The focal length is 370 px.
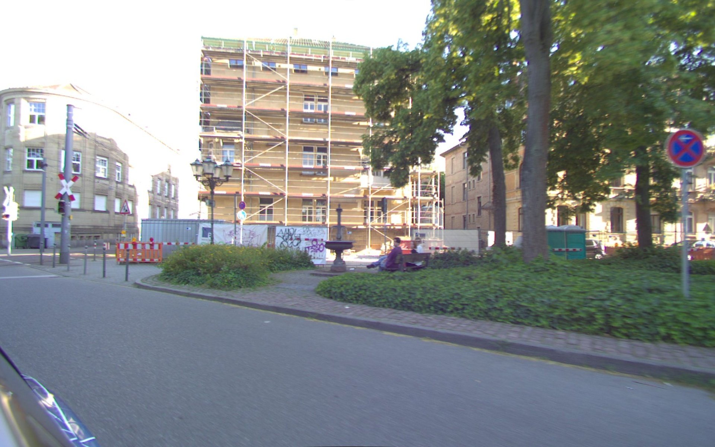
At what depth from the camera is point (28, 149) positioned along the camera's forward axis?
125 feet

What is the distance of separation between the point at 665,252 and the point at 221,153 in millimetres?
26005

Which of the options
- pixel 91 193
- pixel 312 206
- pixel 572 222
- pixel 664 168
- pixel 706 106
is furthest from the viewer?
pixel 91 193

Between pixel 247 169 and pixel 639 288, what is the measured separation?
25276 mm

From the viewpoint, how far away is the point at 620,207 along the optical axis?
1290 inches

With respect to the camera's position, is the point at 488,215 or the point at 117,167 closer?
the point at 488,215

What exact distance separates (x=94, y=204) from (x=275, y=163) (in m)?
26.3

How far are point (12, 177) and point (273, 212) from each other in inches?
1095

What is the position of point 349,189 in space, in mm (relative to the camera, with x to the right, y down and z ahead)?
(-184, -2365, 27936)

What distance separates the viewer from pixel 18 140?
3761 centimetres

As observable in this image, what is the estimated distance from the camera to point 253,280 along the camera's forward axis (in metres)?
9.95

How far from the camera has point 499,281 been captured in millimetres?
7004

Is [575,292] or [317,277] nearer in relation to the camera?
[575,292]

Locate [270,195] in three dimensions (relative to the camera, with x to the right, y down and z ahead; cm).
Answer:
(-584, -187, 2660)

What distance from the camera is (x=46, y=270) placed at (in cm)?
1530

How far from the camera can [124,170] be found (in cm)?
4652

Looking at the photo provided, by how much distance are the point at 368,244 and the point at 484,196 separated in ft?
63.6

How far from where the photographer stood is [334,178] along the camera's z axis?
94.7 ft

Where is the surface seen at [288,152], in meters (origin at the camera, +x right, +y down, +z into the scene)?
(-4.83, -5.21, 28.47)

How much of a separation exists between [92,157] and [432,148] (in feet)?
133

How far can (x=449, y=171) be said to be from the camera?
51736mm

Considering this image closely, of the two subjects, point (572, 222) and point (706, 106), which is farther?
point (572, 222)

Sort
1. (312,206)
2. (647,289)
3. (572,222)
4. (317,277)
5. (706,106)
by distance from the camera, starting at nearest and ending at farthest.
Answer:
(647,289)
(706,106)
(317,277)
(312,206)
(572,222)
